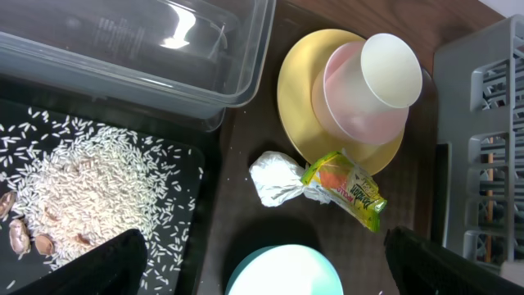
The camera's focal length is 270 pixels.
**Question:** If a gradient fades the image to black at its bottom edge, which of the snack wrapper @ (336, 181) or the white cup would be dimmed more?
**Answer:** The snack wrapper

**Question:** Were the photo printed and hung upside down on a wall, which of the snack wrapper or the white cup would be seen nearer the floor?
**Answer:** The white cup

